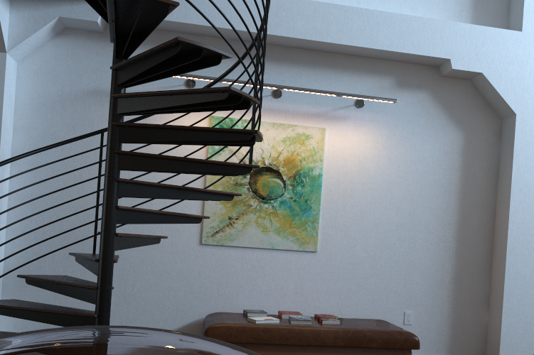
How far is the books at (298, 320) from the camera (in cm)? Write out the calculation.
Endpoints: (288, 319), (311, 320)
True span: about 20.0 cm
Span in the image = sqrt((311 - 288)^2 + (320 - 319)^2) = 23 px
Focal length: about 630 px
Depth = focal length * true span / span in the image = 630 * 20.0 / 23 = 547.8 cm
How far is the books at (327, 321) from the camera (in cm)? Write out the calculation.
Endpoints: (317, 321), (340, 321)
True span: about 20.3 cm
Span in the image = 340 - 317 = 23 px
Depth = focal length * true span / span in the image = 630 * 20.3 / 23 = 556.0 cm
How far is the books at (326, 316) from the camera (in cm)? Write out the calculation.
Endpoints: (314, 316), (337, 316)
True span: about 21.6 cm
Span in the image = 337 - 314 = 23 px
Depth = focal length * true span / span in the image = 630 * 21.6 / 23 = 591.7 cm
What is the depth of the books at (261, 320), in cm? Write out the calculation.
Endpoints: (247, 320), (279, 319)
True span: about 27.1 cm
Span in the image = sqrt((279 - 247)^2 + (320 - 319)^2) = 32 px
Depth = focal length * true span / span in the image = 630 * 27.1 / 32 = 533.5 cm
